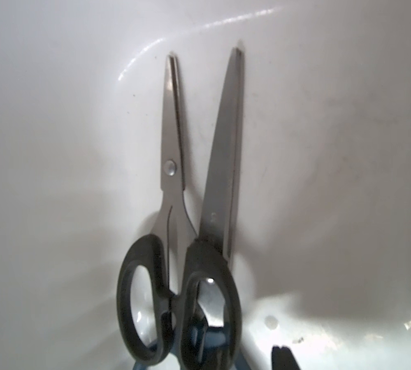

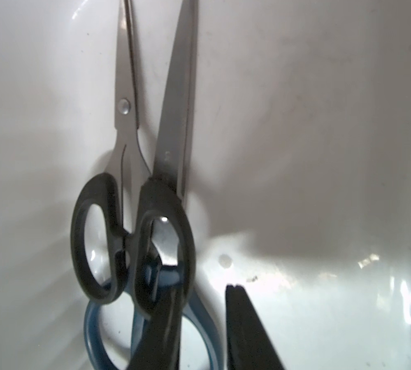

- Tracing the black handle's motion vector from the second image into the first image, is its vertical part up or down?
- Down.
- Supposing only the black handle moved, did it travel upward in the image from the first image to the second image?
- Yes.
